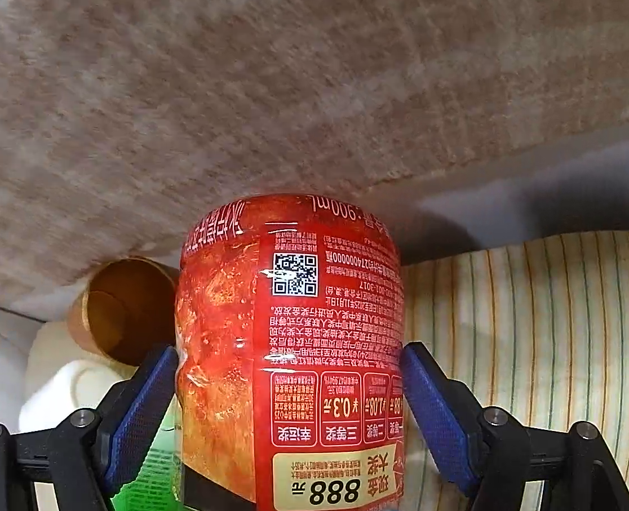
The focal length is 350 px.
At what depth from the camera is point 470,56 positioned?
0.066 metres

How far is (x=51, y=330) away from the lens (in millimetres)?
328

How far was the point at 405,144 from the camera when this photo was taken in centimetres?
9.7

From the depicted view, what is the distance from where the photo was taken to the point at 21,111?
70 mm

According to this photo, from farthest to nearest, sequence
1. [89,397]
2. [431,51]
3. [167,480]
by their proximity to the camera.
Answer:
1. [89,397]
2. [167,480]
3. [431,51]

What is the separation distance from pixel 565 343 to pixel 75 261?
0.265 metres

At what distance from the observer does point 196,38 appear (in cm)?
6.2

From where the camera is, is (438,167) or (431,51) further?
(438,167)

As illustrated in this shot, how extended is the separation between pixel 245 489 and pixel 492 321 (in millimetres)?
117

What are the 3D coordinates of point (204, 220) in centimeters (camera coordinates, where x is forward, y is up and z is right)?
(11.2, 1.2, -3.7)

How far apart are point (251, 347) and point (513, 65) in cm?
10.1

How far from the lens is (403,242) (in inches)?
6.20

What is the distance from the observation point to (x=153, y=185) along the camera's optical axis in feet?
0.373

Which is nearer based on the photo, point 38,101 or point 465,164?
point 38,101

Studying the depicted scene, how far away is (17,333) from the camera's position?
1.213ft

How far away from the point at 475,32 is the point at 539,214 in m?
0.098

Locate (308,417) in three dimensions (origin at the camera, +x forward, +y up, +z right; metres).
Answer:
(0.083, -0.042, -0.001)

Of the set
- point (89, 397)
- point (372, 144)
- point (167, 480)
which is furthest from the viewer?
point (89, 397)

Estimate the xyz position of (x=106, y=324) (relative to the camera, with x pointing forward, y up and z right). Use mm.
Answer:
(176, -41, -122)

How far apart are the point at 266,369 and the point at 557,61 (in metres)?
0.112

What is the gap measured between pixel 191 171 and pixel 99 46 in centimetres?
5.5

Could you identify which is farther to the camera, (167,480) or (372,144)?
(167,480)

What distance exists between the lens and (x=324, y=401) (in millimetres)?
86
